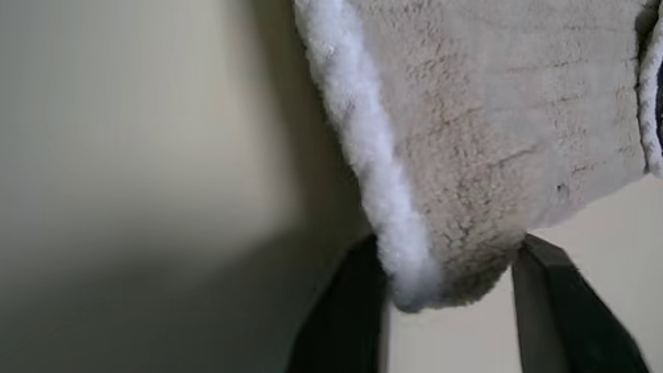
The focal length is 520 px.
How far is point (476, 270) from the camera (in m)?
0.111
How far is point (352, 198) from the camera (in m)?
0.141
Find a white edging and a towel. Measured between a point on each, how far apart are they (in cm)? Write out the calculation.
White edging: pixel (343, 70), depth ~ 9.7 cm
Towel: pixel (477, 11), depth ~ 12.6 cm
Gap in the image plane ~ 3.6 cm
Depth gap = 12.6 - 9.7 = 2.9 cm
Straight-line distance = sqrt(gap in the image plane**2 + depth gap**2) = sqrt(3.6**2 + 2.9**2) = 4.6 cm
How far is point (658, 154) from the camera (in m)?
0.237
